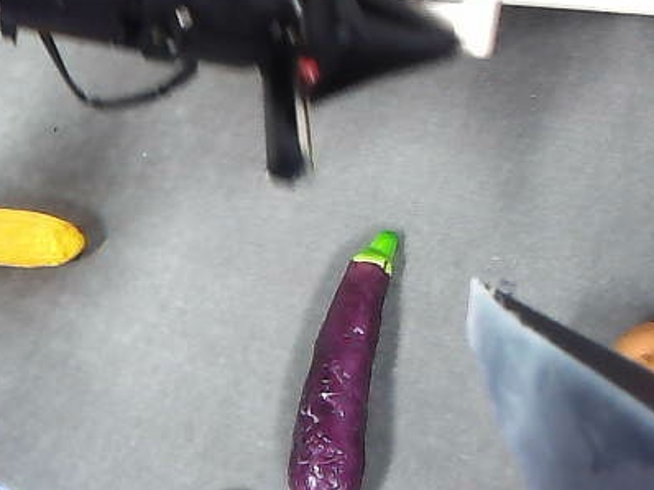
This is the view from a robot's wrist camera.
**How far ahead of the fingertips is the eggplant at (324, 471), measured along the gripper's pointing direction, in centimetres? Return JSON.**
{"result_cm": 18.9}

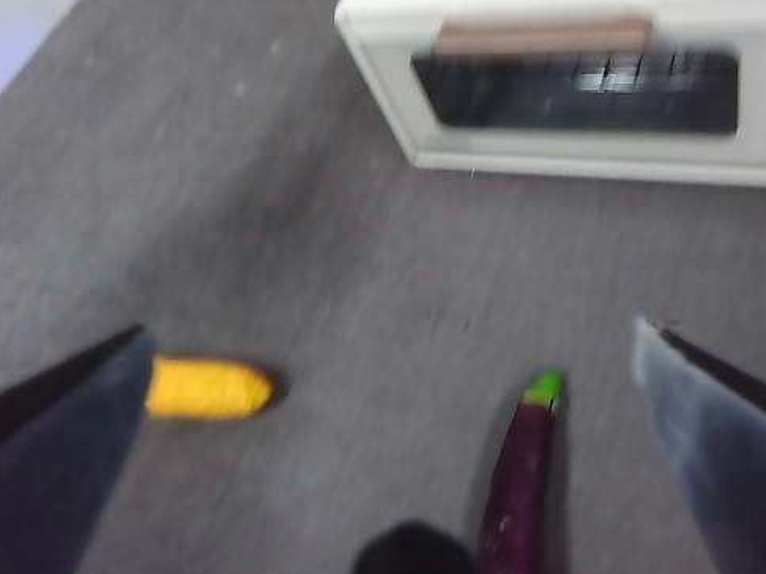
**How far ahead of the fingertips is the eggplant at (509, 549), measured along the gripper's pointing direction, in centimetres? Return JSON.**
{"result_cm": 19.5}

